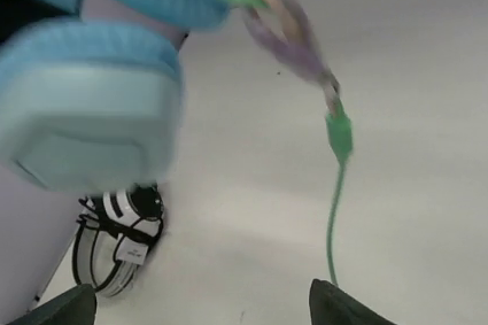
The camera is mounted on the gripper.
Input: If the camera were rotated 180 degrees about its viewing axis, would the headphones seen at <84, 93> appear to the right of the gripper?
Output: Yes.
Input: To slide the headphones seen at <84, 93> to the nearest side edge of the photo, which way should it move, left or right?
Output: Left.
